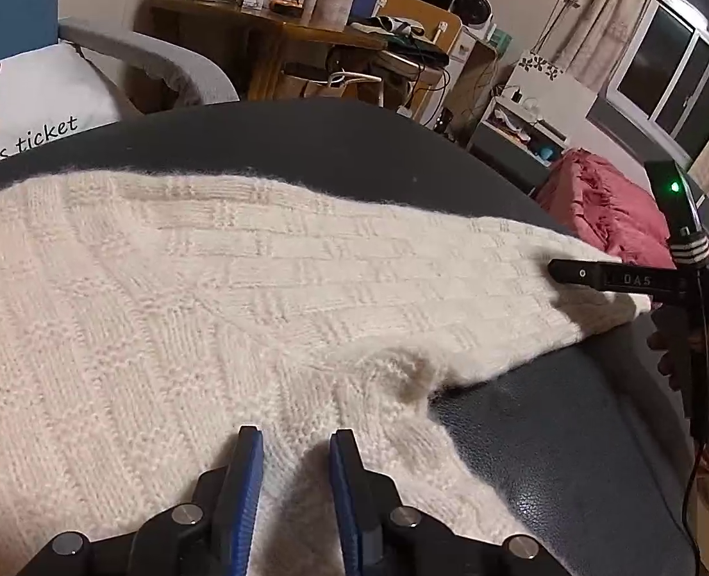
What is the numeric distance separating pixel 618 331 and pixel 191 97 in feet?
1.667

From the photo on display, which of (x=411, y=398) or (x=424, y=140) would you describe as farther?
(x=424, y=140)

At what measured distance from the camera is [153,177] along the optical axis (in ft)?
0.537

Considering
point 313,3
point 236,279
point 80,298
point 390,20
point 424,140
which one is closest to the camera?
point 80,298

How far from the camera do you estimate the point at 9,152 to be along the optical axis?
33.9 centimetres

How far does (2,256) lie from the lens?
11.1cm

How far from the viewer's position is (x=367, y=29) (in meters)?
1.245

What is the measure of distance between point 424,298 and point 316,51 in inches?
41.02

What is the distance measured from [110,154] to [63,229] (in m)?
0.100

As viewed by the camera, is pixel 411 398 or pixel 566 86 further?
pixel 566 86

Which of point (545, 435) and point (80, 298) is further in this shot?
point (545, 435)

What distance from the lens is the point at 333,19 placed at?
115.3 cm

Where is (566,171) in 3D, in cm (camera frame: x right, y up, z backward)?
(92.5, 51.9, -148.2)

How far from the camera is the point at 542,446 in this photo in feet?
0.518

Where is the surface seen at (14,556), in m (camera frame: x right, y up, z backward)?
(-0.085, -0.067, -0.053)

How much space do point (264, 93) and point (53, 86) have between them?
546 millimetres

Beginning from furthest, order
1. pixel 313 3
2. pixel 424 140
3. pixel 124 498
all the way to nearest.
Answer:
1. pixel 313 3
2. pixel 424 140
3. pixel 124 498

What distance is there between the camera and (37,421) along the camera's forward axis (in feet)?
0.267

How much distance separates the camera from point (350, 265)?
185 mm

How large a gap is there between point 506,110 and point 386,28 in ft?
3.848

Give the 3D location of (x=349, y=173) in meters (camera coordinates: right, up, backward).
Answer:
(-0.002, 0.085, -0.284)

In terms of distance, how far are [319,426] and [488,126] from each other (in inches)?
97.09

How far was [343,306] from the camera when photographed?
164mm
